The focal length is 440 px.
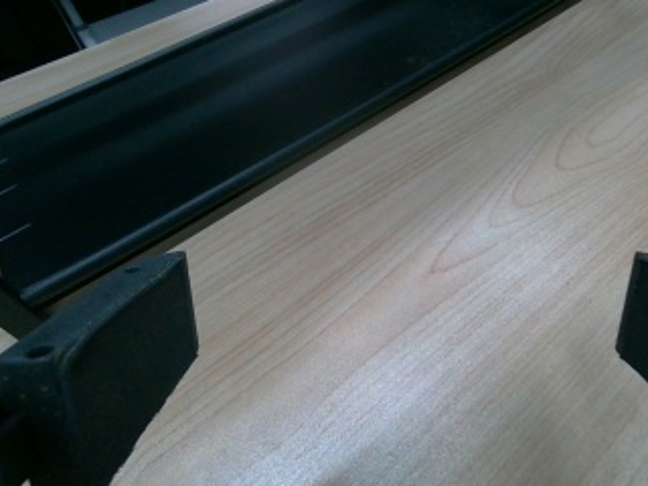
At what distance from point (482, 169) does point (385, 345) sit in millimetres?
124

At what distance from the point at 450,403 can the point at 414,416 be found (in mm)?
15

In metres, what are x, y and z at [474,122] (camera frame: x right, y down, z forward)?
(0.097, -0.077, 0.274)

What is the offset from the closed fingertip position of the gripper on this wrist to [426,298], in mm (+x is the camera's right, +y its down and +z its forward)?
(27, 17, 82)

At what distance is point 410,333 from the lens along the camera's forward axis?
0.185 meters

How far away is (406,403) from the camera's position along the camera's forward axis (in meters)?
0.165

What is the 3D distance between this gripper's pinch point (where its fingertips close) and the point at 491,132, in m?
0.191

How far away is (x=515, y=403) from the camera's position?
0.516 feet

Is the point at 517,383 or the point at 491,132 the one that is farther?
the point at 491,132

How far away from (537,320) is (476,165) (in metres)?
0.105

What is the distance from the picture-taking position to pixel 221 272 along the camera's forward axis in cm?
22.4

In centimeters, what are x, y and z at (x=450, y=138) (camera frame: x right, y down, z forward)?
(7.9, -6.5, 26.7)

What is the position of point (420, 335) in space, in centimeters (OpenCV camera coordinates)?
(4.1, 3.9, 18.3)

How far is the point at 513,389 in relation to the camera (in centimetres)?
16.1

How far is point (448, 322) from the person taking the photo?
0.185 m

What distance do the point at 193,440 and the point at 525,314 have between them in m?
0.142

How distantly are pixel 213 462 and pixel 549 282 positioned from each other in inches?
6.16

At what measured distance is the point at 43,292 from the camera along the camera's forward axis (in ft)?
0.687

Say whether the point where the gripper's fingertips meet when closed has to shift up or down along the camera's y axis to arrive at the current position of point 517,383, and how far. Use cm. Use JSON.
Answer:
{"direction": "down", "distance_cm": 4.6}

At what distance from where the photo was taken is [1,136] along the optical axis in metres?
0.329

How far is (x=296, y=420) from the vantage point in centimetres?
16.9

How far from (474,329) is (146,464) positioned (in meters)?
0.137
